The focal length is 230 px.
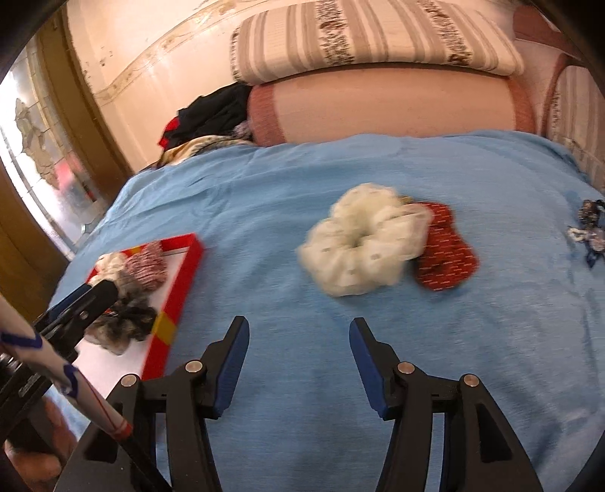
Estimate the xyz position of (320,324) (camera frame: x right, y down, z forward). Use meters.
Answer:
(0.018, 0.053, 0.195)

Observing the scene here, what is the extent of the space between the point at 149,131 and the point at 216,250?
42.53 inches

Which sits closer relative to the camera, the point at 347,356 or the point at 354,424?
the point at 354,424

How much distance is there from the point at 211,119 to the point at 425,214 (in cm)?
71.7

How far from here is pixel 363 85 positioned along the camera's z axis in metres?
0.398

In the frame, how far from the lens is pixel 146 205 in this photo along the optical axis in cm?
50.3

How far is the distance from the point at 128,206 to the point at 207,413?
28.20 inches

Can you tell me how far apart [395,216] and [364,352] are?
138 mm

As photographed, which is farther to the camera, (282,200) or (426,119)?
(426,119)

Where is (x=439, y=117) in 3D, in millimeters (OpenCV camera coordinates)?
(322, -332, 384)

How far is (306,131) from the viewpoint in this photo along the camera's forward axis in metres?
0.501

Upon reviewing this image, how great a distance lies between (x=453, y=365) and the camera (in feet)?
0.447

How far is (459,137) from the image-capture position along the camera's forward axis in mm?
364

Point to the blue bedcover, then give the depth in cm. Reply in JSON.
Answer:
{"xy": [287, 182], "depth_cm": 35.7}

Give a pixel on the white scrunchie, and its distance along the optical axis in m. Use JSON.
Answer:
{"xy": [363, 240], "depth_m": 0.194}

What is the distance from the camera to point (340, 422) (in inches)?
5.31

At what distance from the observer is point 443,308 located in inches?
6.69

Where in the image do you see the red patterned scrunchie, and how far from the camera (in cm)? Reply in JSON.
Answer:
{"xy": [446, 254], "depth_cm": 17.2}

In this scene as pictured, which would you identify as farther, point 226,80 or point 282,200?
point 226,80

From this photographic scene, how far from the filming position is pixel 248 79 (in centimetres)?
43.0
